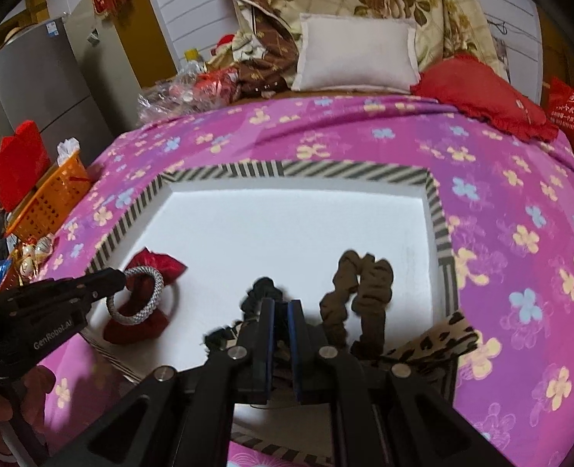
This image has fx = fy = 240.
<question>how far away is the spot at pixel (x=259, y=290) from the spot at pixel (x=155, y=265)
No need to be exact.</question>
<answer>Around 109 millimetres.</answer>
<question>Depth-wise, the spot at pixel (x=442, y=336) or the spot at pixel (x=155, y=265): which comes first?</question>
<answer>The spot at pixel (x=442, y=336) is closer to the camera.</answer>
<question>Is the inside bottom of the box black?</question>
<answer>No, the inside of the box is white.</answer>
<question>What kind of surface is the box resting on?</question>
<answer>A purple floral cloth</answer>
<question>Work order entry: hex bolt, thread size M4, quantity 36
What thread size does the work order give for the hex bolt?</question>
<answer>The hex bolt's thread size is M4.</answer>
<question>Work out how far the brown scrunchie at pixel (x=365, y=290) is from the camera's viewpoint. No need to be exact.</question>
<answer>About 131 millimetres.</answer>
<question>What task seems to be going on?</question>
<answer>Sorting or picking up hair accessories</answer>
